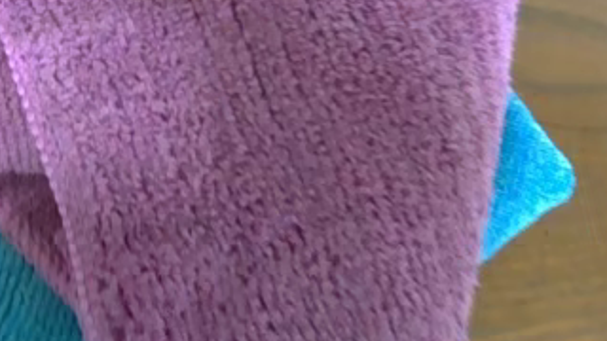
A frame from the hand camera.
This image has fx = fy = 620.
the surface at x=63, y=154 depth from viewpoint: 117 millimeters.
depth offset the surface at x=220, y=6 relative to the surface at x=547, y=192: -27 millimeters.
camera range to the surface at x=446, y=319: 127 millimeters.
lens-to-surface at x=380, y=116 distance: 129 millimeters.
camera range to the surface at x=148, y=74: 123 millimeters.
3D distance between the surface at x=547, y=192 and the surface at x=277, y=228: 74 millimeters.
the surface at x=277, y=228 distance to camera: 123 millimeters.
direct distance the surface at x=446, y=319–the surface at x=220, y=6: 79 millimeters.
